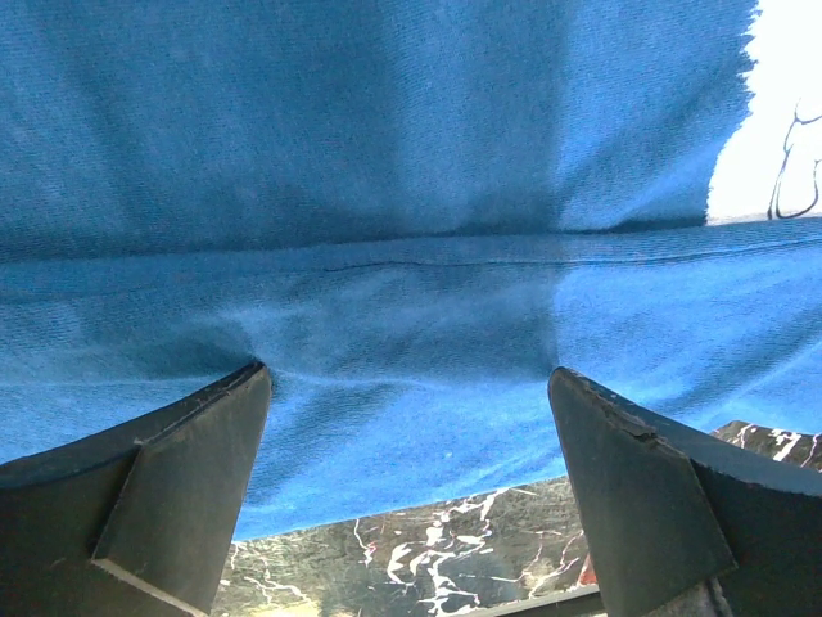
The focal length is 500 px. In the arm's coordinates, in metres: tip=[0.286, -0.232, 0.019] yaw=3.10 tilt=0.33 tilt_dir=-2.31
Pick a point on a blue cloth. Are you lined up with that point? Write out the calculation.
Blue cloth: pixel (424, 205)
Going straight down, the gripper lands at: (406, 378)
Offset right in the image ≈ 0.005 m
Offset up in the image ≈ 0.052 m
Image right, in the arm's axes = (cos(yaw), sin(yaw)) = (cos(3.10), sin(3.10)) = (-0.999, 0.042)
Image up, in the arm's axes = (-sin(yaw), cos(yaw)) = (-0.042, -0.999)
Move = offset right * image right + offset up * image up = 0.005 * (-0.999, 0.042) + 0.052 * (-0.042, -0.999) = (-0.007, -0.052) m
New position = tip + move = (0.286, -0.232) + (-0.007, -0.052) = (0.279, -0.284) m
Distance to move = sqrt((-0.007)^2 + (-0.052)^2) = 0.052 m
Lined up (within 0.02 m)? 0.052 >= 0.02, so no
